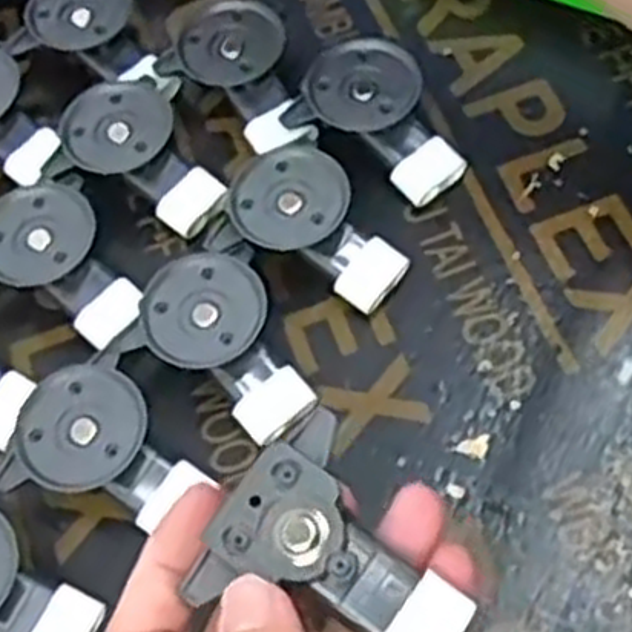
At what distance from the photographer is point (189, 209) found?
1.362 ft

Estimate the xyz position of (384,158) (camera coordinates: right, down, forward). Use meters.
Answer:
(0.026, -0.060, 0.413)

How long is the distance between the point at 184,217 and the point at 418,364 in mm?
108

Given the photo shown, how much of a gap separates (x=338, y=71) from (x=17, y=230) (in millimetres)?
136

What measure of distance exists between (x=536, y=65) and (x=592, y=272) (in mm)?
100

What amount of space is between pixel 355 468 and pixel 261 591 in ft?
0.359

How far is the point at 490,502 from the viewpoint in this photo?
35.6cm

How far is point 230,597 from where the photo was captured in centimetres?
26.4

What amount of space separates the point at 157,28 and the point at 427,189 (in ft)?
0.548

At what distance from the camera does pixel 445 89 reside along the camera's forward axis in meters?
0.437

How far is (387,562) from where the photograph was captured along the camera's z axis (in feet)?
0.905

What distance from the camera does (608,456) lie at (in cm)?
35.7

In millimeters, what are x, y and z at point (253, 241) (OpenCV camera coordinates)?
(-22, -27, 383)

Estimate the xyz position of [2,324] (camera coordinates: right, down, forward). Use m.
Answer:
(-0.124, 0.003, 0.427)

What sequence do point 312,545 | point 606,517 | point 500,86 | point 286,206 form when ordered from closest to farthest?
point 312,545 → point 606,517 → point 286,206 → point 500,86

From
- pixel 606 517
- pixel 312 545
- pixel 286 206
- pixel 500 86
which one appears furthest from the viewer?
pixel 500 86

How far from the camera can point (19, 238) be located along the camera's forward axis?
0.397 meters

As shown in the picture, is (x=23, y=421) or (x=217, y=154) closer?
(x=23, y=421)

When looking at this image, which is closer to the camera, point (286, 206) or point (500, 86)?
point (286, 206)

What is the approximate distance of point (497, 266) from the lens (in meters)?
0.396

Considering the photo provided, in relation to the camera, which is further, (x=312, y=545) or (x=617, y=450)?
(x=617, y=450)

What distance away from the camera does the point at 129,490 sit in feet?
1.175

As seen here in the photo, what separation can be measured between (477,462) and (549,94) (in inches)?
6.17
